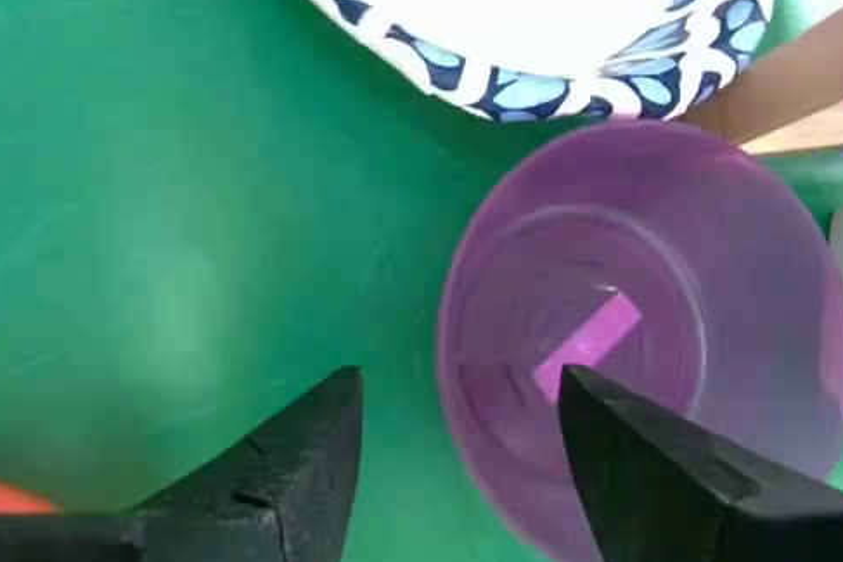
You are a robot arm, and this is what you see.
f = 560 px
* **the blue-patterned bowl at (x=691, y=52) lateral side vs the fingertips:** right
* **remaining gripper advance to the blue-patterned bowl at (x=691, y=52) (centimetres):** 6.8
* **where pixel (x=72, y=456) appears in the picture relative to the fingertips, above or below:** below
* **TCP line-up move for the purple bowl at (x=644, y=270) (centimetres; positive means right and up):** 5.6, 0.6
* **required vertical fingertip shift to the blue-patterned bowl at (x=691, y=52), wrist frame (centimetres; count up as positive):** 6.6
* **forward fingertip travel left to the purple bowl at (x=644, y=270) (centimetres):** 6.6
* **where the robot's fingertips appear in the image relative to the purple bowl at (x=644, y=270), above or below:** below
